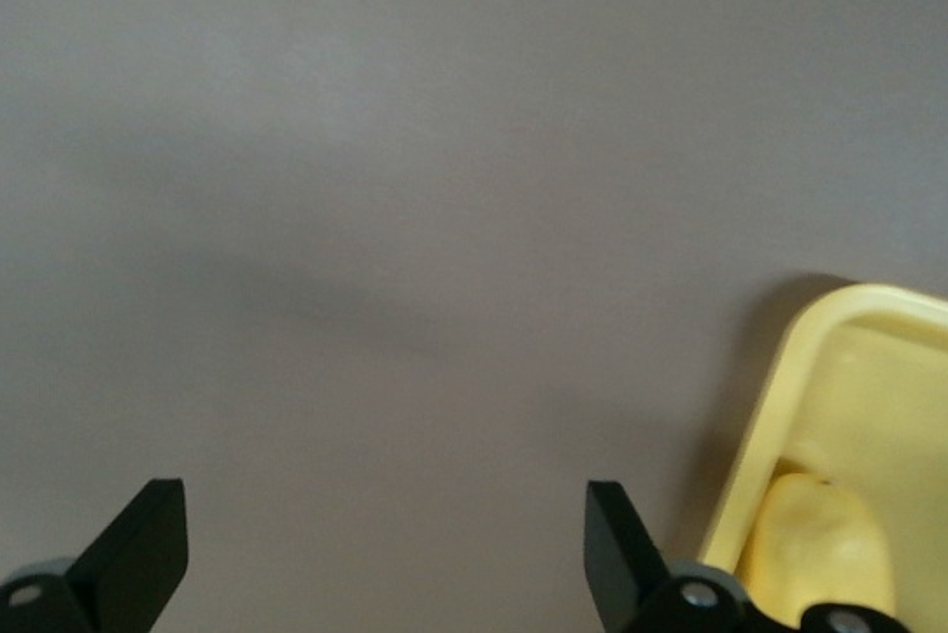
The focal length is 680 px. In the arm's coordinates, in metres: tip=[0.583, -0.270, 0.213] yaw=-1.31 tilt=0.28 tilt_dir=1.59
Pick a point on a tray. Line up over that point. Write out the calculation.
Tray: at (861, 346)
Where the gripper would land: (514, 372)
Error right in the picture ~ 0.165 m
Error up in the picture ~ 0.017 m
Picture right, in the arm's axes = (cos(yaw), sin(yaw)) = (cos(-1.31), sin(-1.31)) = (0.258, -0.966)
Picture up, in the arm's axes = (-sin(yaw), cos(yaw)) = (0.966, 0.258)
Move = error right * picture right + error up * picture up = 0.165 * (0.258, -0.966) + 0.017 * (0.966, 0.258) = (0.059, -0.155) m
Goal = tip + move = (0.583, -0.270) + (0.059, -0.155) = (0.642, -0.425) m
Length of the move = sqrt(0.059**2 + (-0.155)**2) = 0.166 m
Lined up already (within 0.02 m)? 0.166 >= 0.02, so no
